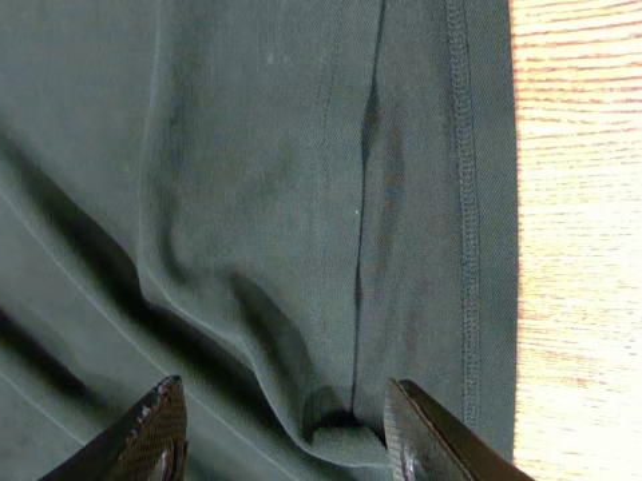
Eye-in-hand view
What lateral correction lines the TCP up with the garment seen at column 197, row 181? Left by 4.6cm.
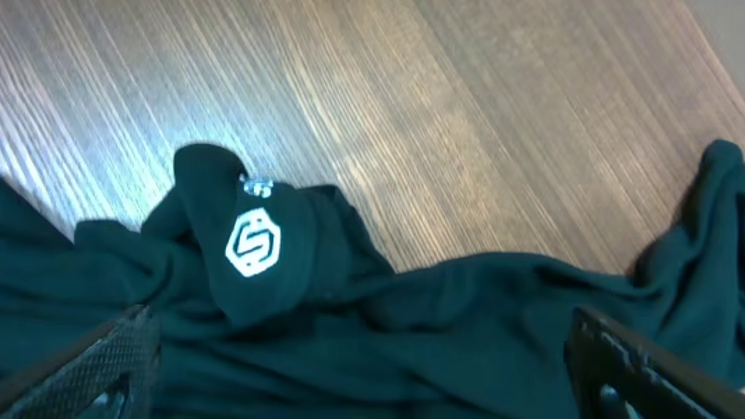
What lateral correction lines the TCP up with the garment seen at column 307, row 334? Left by 2.8cm.
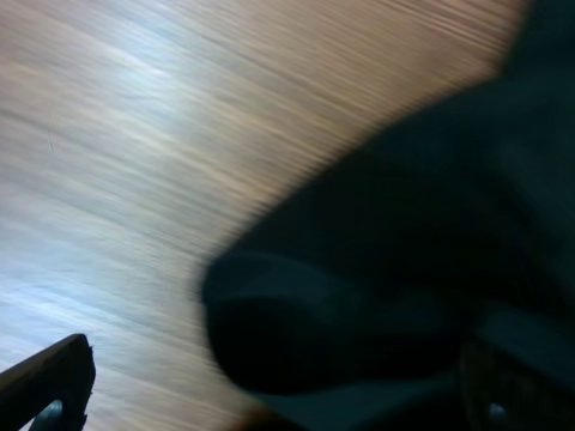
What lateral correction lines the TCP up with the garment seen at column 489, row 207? Right by 9.4cm.
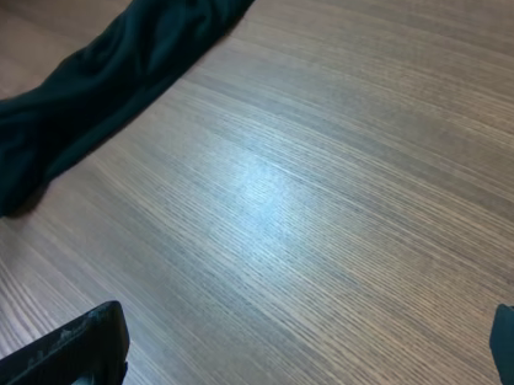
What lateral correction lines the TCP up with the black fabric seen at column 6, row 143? Left by 32.0cm.
